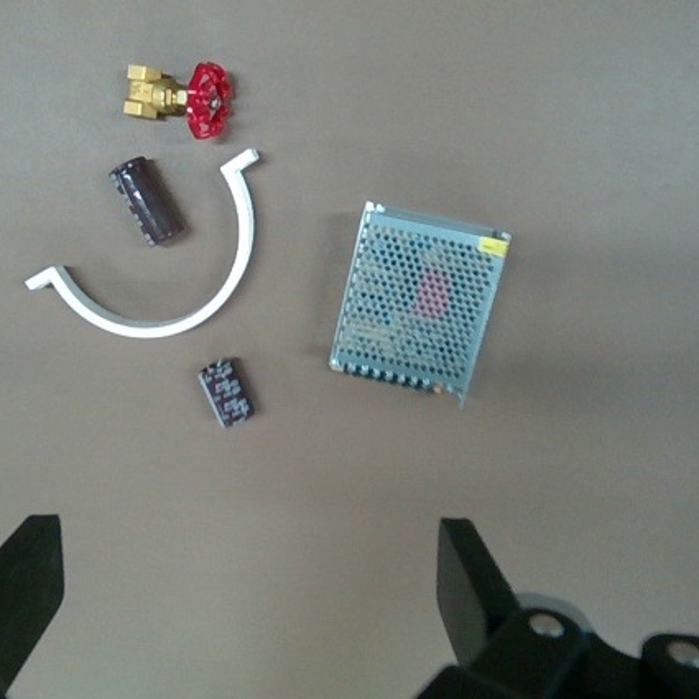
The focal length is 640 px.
Q: If I want the fingers aimed exactly at the electrolytic capacitor located at <137, 181>, how do I shift them without going forward in mm?
A: left: 99 millimetres; up: 129 millimetres
Q: Does the end effector need a leftward or rightward shift to align with the white curved clip located at <56, 275>?
A: left
Q: Would you say the end effector should go up or down, in its camera view, to point directly at the white curved clip located at <56, 275>?
A: up
